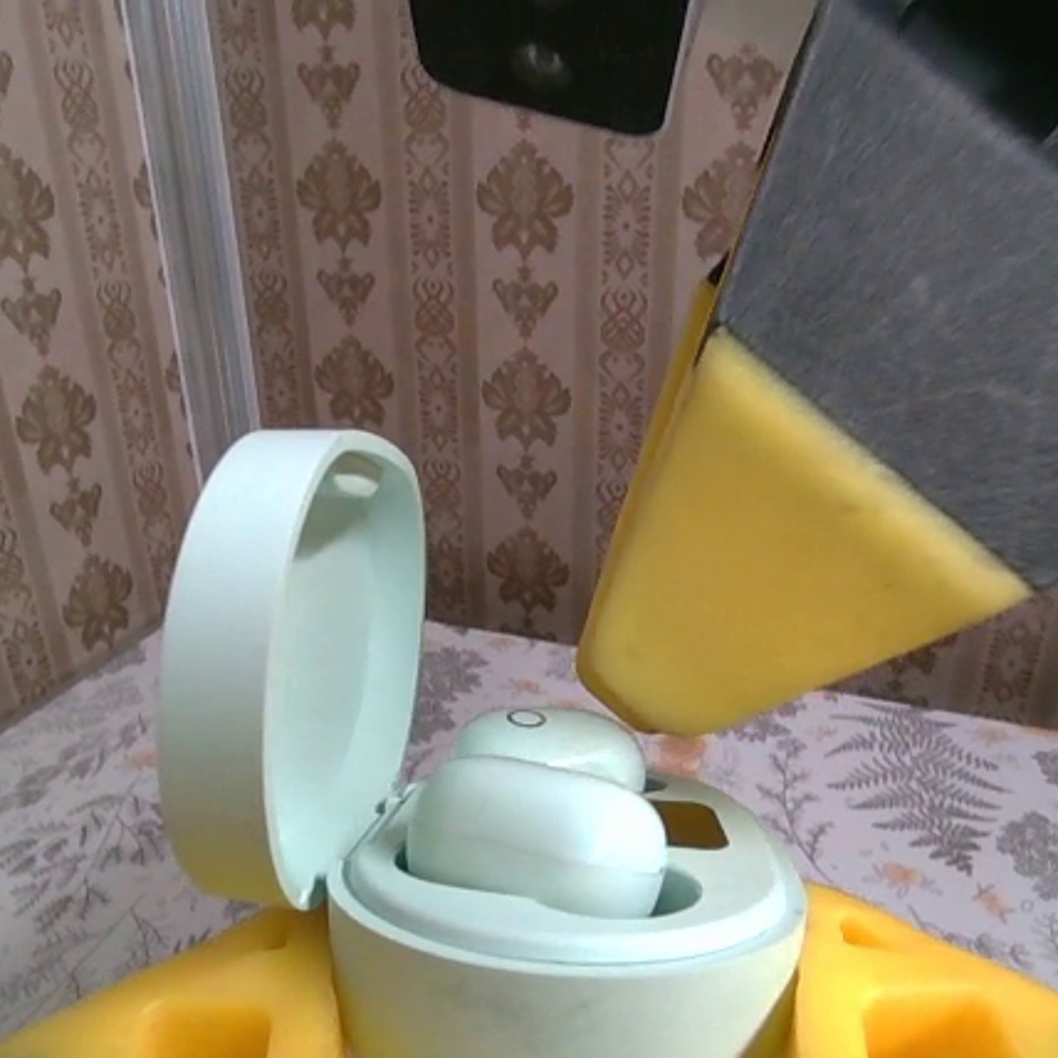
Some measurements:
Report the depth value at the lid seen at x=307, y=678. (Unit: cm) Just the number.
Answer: 9.4
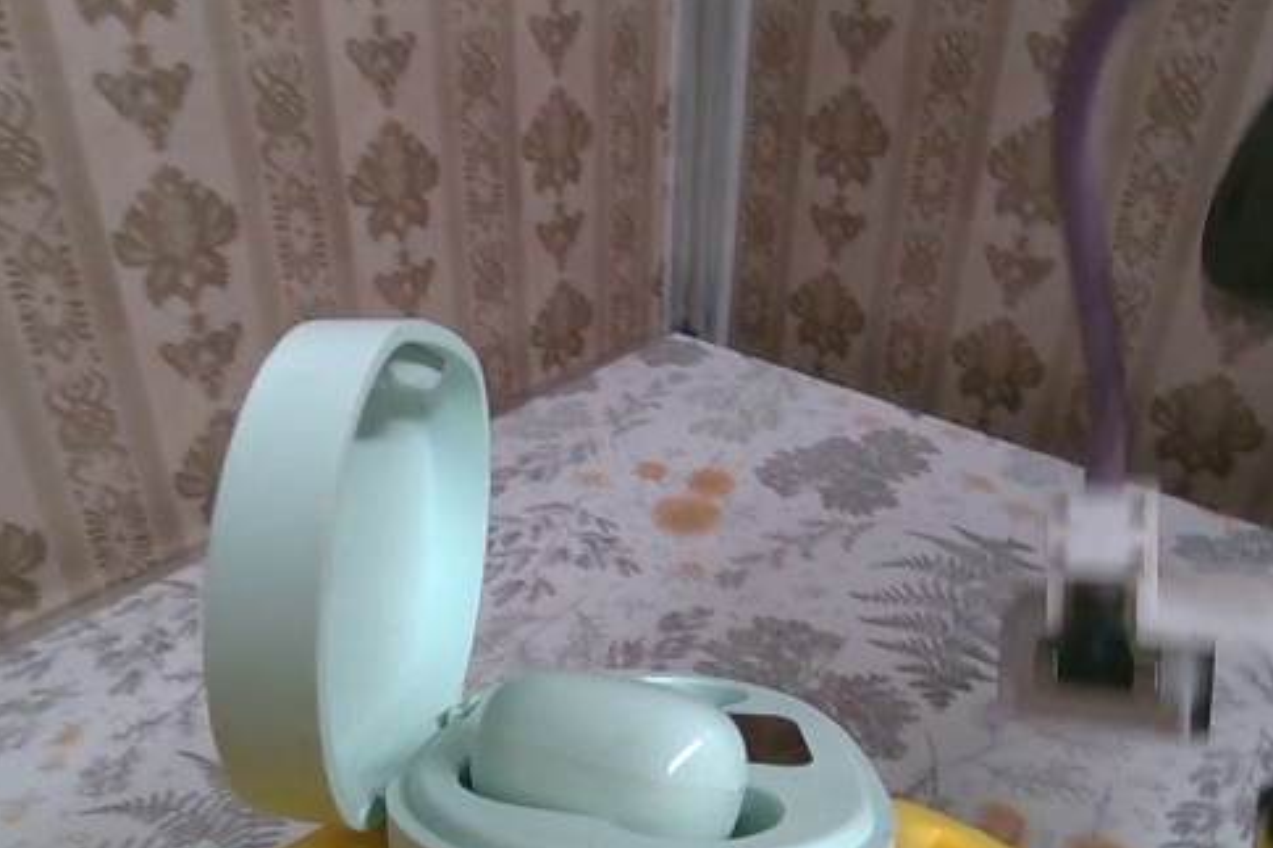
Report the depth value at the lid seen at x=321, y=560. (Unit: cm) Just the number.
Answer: 6.1
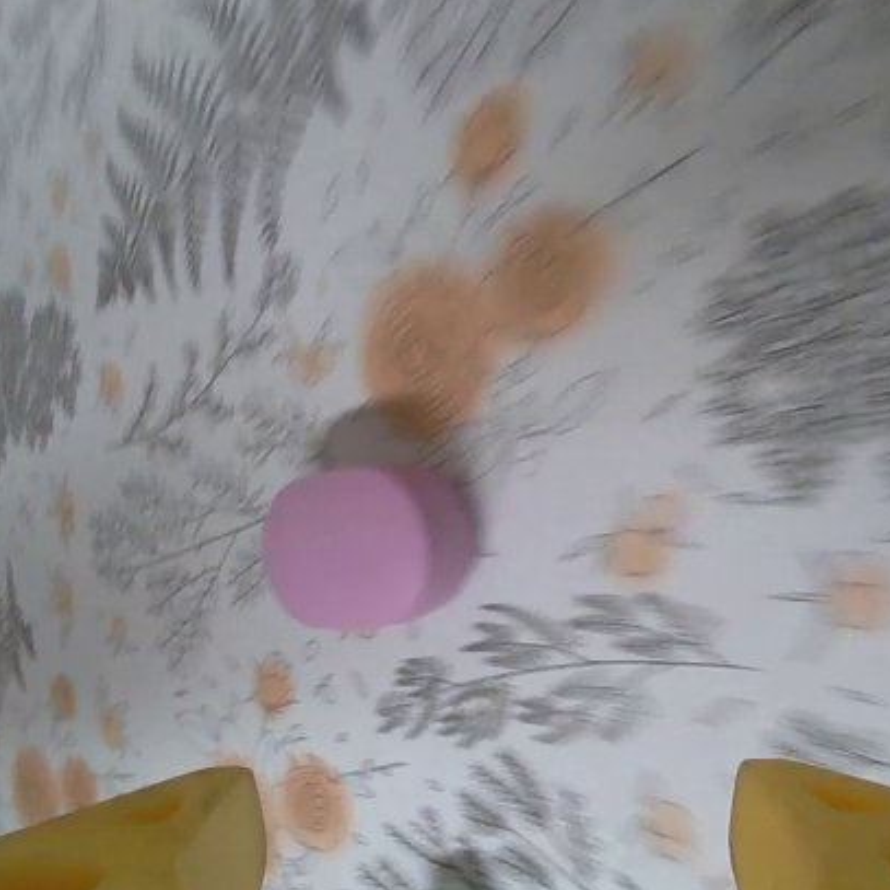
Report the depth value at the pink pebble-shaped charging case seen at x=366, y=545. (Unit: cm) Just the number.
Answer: 20.8
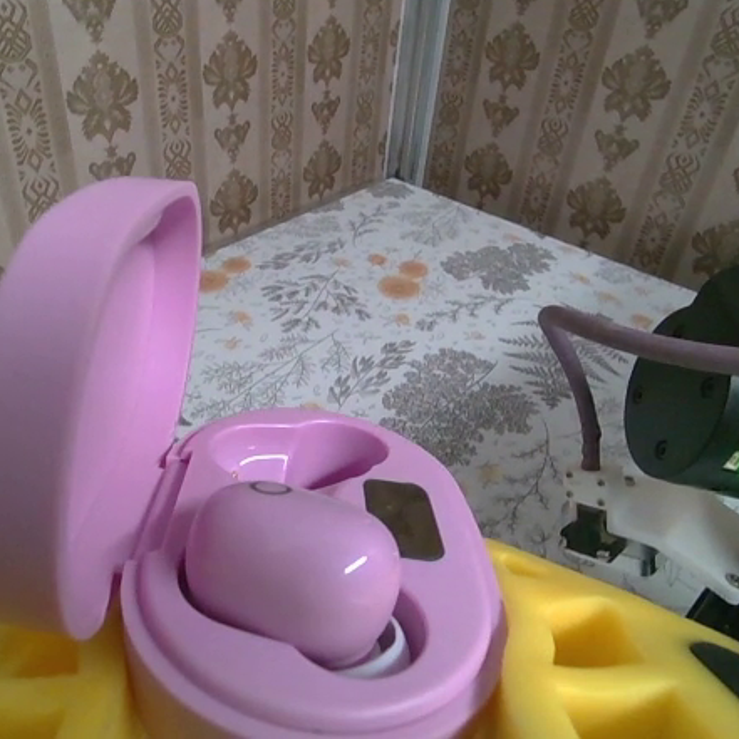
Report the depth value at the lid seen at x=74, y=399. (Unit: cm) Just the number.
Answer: 4.5
